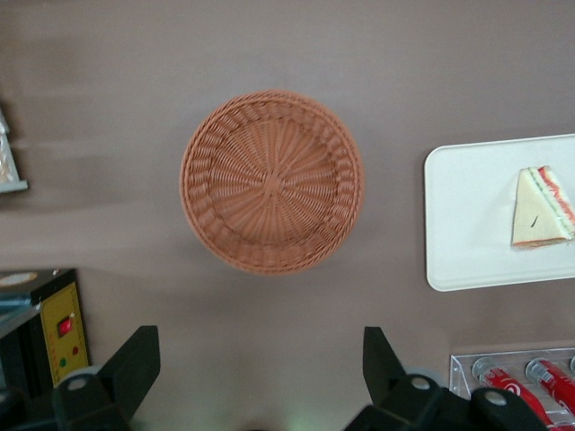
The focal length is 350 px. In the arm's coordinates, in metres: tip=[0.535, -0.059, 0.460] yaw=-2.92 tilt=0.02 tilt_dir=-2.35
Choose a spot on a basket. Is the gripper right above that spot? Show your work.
Basket: at (272, 188)
Where the gripper would land: (276, 210)
Gap right in the image ≈ -0.007 m
Gap up in the image ≈ 0.039 m
Image right, in the arm's axes = (cos(yaw), sin(yaw)) = (cos(-2.92), sin(-2.92)) = (-0.976, -0.220)
Image up, in the arm's axes = (-sin(yaw), cos(yaw)) = (0.220, -0.976)
Move = gap right × image right + gap up × image up = -0.007 × (-0.976, -0.220) + 0.039 × (0.220, -0.976) = (0.015, -0.037) m
New position = tip + move = (0.535, -0.059) + (0.015, -0.037) = (0.550, -0.096) m
Distance to move = √(0.015² + (-0.037)²) = 0.040 m
Lined up (within 0.02 m)? 0.040 ≥ 0.02, so no
